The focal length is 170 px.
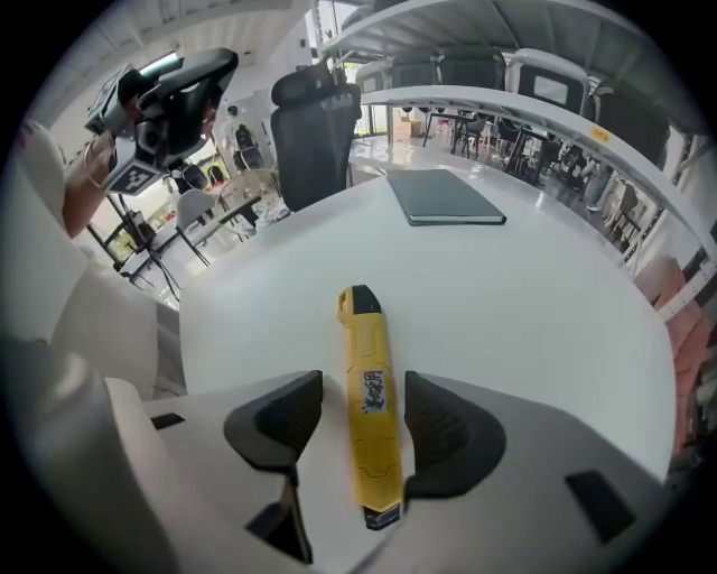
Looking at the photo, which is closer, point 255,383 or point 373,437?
point 373,437

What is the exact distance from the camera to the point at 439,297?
15.7cm

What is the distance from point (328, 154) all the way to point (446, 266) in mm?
684

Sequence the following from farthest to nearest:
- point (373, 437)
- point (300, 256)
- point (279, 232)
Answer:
point (279, 232), point (300, 256), point (373, 437)

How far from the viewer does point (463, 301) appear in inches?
5.98

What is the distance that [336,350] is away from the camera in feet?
0.447

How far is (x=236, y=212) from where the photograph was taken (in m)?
0.676

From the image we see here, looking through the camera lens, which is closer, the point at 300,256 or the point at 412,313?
the point at 412,313

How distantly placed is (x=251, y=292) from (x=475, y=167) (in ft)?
4.671

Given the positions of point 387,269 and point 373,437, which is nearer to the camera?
point 373,437

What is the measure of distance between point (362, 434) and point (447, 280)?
15.6cm

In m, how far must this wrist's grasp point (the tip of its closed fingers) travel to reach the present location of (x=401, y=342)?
0.049

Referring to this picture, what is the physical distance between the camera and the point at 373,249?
208 mm

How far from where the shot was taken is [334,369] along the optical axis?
127 millimetres

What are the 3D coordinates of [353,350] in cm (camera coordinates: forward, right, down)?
(10.4, -0.6, 3.8)

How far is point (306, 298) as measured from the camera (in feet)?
0.562

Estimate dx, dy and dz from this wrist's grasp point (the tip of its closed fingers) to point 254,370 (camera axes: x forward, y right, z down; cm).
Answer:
(2.2, -8.9, 1.8)

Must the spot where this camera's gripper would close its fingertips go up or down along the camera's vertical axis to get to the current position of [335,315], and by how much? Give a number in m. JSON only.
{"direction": "up", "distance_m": 0.029}

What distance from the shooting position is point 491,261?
179 millimetres

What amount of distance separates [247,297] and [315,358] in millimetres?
120

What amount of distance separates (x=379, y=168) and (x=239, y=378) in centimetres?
117.2

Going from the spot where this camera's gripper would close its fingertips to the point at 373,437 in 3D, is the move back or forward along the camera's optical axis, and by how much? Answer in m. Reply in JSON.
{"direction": "back", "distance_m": 0.027}

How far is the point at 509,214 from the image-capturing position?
0.822 ft

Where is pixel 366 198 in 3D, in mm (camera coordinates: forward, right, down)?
(297, 7, -172)

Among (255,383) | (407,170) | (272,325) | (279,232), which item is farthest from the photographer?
(407,170)

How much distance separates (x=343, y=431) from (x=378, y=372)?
5.3cm

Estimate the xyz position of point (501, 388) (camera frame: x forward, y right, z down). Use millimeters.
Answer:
(100, 109, 77)
